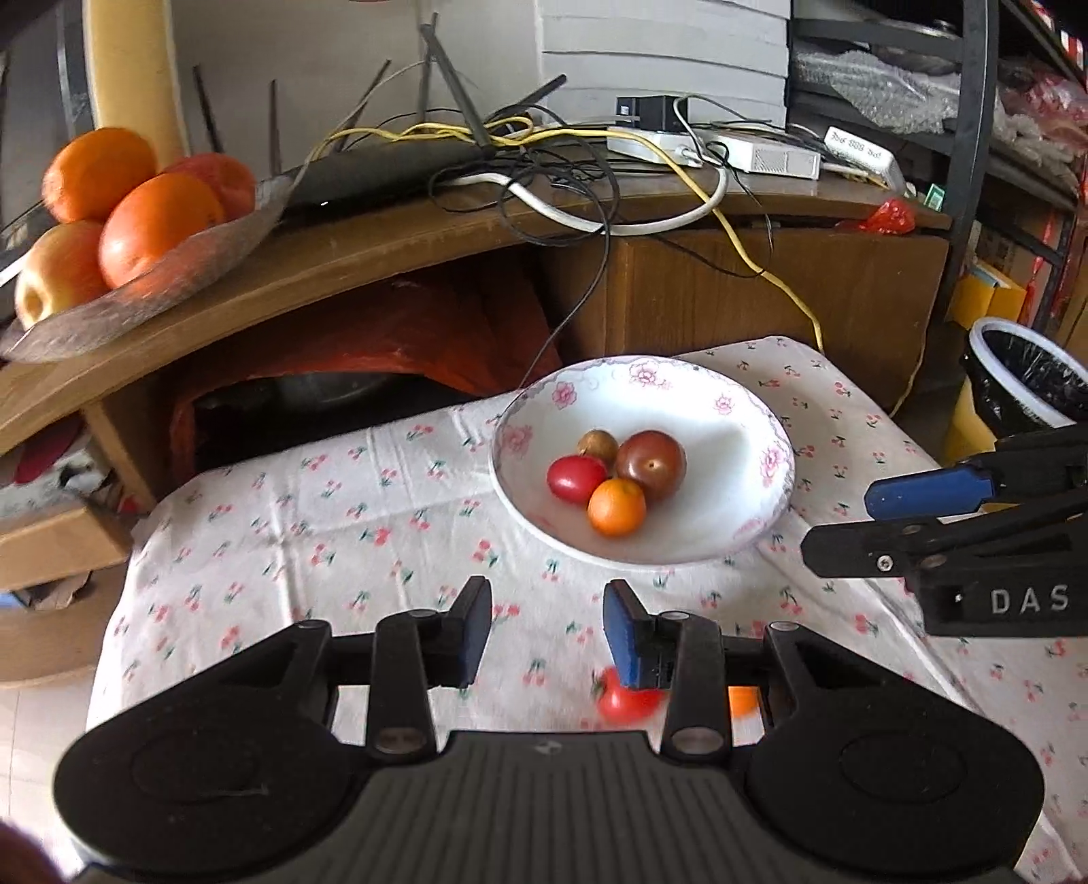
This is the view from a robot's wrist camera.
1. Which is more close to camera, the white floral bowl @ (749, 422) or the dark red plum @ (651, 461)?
dark red plum
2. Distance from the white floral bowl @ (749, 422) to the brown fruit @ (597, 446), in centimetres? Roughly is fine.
10
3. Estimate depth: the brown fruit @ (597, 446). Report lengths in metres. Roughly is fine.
0.28
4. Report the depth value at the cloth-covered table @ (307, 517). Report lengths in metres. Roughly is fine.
0.28
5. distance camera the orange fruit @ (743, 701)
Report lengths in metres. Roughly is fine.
0.18
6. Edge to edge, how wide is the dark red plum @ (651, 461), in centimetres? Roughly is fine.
4
